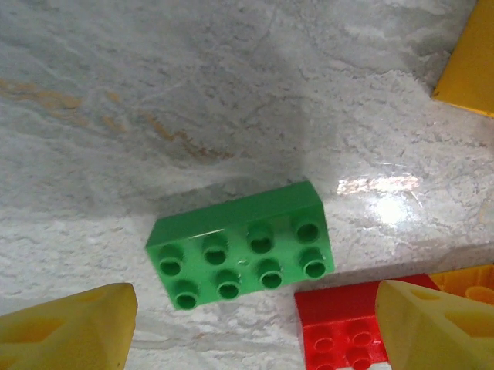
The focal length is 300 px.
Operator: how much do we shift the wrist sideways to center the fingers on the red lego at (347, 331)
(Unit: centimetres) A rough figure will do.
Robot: The lateral move that lines the hand up with the red lego at (347, 331) is 4 cm right.
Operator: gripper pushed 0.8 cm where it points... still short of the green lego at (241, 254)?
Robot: Yes.
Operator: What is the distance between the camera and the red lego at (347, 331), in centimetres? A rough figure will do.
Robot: The camera sees the red lego at (347, 331) at a depth of 13 cm.
